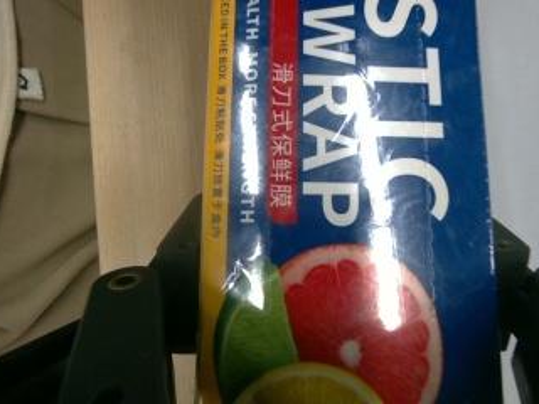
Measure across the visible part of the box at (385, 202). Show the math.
Physical size ≈ 5.8 cm
Edges: (202, 202), (489, 202)
Apparent size = 489 - 202 = 287 px
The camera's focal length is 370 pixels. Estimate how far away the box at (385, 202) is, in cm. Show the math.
Distance = focal length * physical size / apparent size = 370 * 5.8 / 287 = 7.5 cm
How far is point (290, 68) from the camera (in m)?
0.077
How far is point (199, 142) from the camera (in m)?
0.183
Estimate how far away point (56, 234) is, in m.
0.181
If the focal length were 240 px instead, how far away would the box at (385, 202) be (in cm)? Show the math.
Distance = focal length * physical size / apparent size = 240 * 5.8 / 287 = 4.9 cm
